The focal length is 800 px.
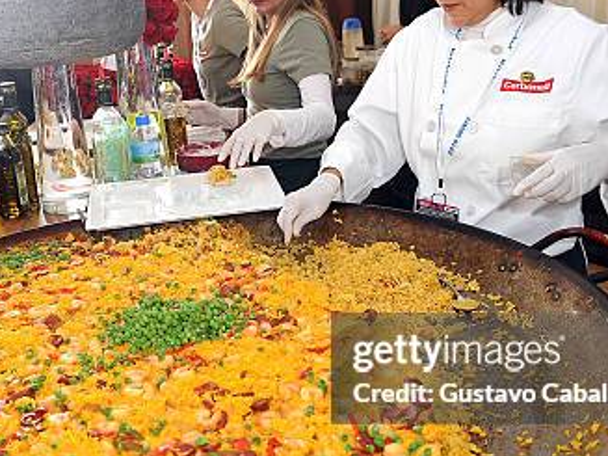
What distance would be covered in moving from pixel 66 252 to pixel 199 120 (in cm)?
158

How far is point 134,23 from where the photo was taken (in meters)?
1.38

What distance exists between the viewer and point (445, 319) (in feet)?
5.27

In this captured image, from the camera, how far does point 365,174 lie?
222cm

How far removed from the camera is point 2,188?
2417 millimetres

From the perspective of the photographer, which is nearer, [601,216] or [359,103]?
[359,103]

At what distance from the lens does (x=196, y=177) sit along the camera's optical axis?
7.52 feet

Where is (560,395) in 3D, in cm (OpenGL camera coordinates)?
(42, -27, -134)

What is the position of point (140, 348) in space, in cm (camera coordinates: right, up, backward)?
(-32, -23, -152)

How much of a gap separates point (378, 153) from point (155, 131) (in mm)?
757

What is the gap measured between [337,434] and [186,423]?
0.24 m

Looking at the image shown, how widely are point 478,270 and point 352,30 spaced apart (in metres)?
4.60

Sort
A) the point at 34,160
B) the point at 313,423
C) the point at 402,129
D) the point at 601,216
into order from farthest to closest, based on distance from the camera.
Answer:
the point at 601,216
the point at 34,160
the point at 402,129
the point at 313,423

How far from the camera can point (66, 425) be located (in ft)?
4.16

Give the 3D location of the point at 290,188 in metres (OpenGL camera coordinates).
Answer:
(-0.05, 0.15, -3.11)

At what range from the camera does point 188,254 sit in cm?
196

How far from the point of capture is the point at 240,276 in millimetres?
1836

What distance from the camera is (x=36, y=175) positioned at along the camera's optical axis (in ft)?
8.79

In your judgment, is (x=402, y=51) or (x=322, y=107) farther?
(x=322, y=107)

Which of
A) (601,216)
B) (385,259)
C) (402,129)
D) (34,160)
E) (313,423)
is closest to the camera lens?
(313,423)

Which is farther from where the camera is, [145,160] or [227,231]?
[145,160]

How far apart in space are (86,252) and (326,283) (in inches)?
25.6

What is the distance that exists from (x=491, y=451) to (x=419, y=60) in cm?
126
